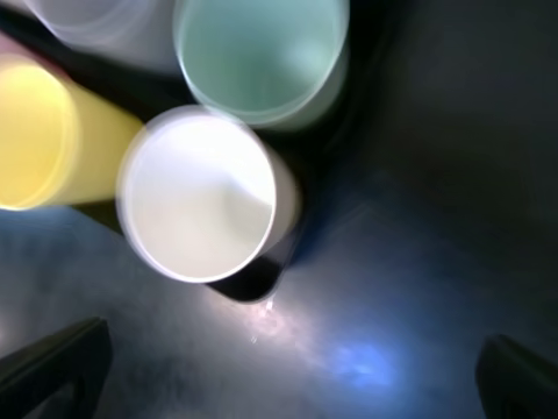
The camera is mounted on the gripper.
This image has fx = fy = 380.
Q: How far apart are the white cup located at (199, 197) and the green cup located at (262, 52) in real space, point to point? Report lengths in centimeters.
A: 9.2
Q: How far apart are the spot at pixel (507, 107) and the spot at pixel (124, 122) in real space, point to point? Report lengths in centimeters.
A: 22.3
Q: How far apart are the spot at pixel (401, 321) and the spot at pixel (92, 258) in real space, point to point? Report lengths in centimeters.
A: 22.5
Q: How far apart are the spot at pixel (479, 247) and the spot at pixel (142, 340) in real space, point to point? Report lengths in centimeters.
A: 23.3
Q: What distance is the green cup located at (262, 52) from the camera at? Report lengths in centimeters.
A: 22.2
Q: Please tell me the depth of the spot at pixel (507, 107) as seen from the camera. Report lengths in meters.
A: 0.205
